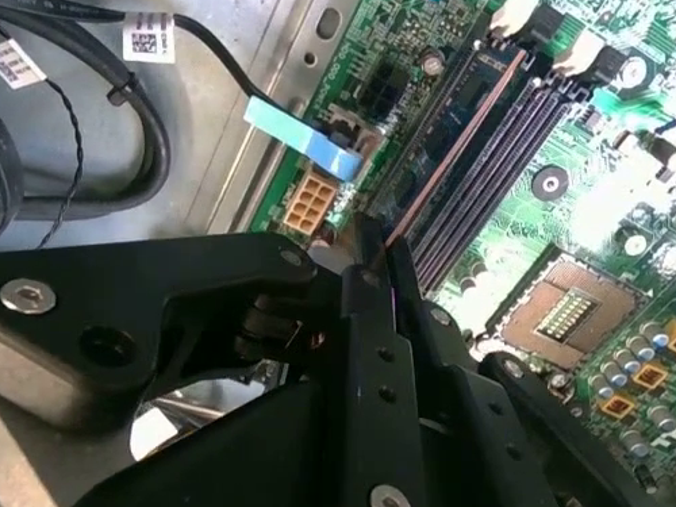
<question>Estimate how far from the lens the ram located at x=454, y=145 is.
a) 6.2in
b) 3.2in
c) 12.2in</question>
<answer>a)</answer>
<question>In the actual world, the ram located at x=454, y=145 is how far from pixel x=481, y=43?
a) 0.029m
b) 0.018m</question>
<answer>a)</answer>
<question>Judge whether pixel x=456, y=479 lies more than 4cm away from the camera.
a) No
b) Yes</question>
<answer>b)</answer>
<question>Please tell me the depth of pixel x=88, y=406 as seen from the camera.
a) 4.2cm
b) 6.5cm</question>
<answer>b)</answer>
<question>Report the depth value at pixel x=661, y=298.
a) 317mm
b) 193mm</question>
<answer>b)</answer>
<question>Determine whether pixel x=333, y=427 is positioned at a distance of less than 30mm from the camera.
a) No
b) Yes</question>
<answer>a)</answer>
